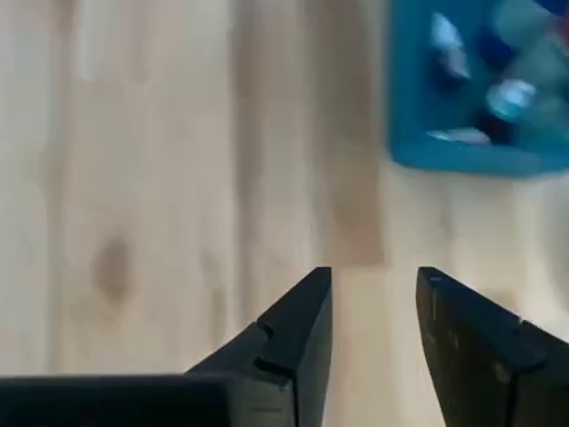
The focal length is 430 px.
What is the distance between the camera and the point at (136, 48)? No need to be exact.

264mm

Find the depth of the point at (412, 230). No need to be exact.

253mm

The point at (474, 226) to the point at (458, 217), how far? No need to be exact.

12mm

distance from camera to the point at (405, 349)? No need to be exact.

242mm

